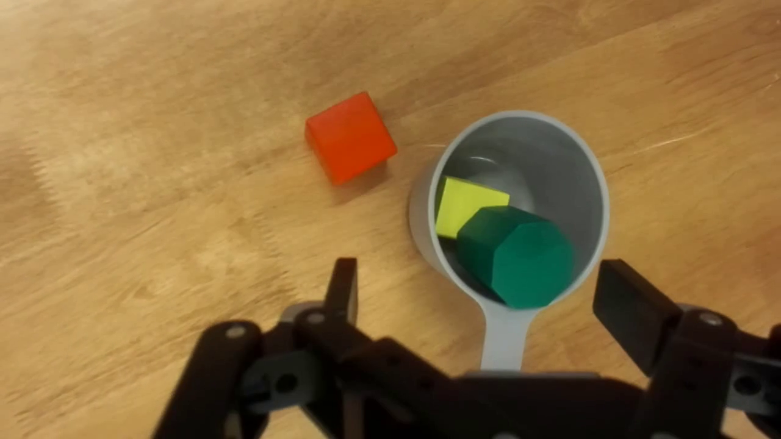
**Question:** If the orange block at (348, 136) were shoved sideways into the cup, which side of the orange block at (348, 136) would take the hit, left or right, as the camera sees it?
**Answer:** right

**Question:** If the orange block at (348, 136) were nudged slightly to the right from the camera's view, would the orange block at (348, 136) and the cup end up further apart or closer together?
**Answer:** closer together

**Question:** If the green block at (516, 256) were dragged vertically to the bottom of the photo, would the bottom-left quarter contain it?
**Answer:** no

